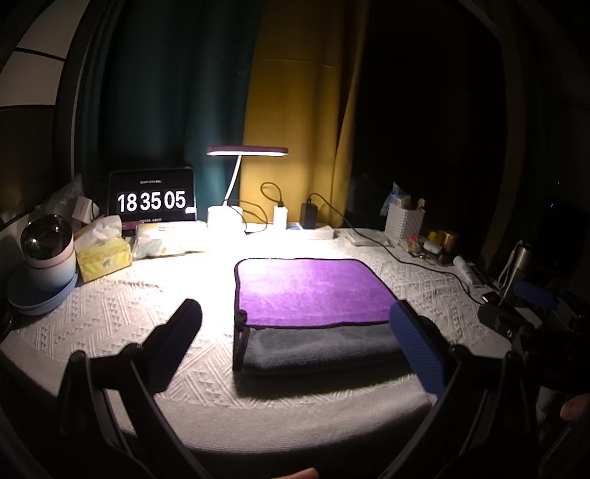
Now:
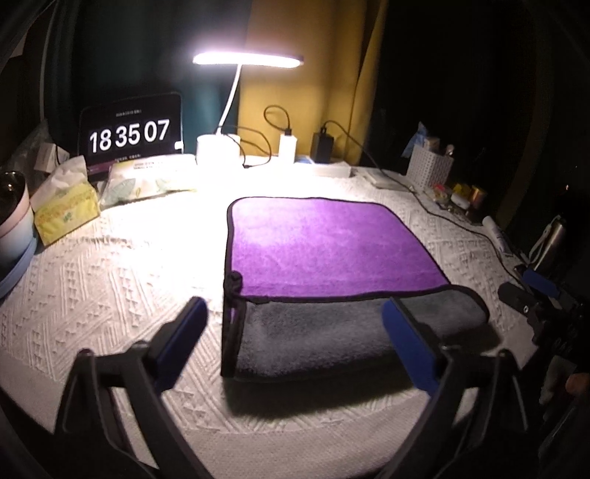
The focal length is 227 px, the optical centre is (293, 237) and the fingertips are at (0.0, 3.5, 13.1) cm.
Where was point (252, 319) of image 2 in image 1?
[254, 338]
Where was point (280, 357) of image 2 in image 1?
[272, 357]
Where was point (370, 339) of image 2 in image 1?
[333, 349]
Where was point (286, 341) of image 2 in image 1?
[276, 350]
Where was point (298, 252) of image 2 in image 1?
[286, 298]
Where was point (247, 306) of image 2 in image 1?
[250, 330]
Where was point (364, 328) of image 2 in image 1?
[330, 343]
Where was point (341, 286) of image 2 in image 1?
[317, 320]
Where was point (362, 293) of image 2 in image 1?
[332, 323]
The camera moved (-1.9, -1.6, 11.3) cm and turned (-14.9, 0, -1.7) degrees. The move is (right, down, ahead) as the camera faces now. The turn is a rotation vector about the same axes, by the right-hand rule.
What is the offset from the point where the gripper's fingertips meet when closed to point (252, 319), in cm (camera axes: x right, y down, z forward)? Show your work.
Same point in image 1: (254, 338)
Lens distortion: too large to triangulate
Depth: about 18.8 cm
Right of the camera: about -3.6 cm
Down from the camera: about 7.2 cm
Offset = (right, down, depth) - fingertips = (-3.6, 7.2, 18.8) - (0.0, 3.5, 13.1) = (-3.6, 3.7, 5.7) cm
Between the fingers? no
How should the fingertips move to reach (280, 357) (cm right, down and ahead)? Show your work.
Same point in image 1: (272, 357)
Lens distortion: too large to triangulate
Depth: about 15.4 cm
Right of the camera: about -1.0 cm
Down from the camera: about 9.0 cm
Offset = (right, down, depth) - fingertips = (-1.0, 9.0, 15.4) - (0.0, 3.5, 13.1) = (-1.0, 5.5, 2.3) cm
Between the fingers? no
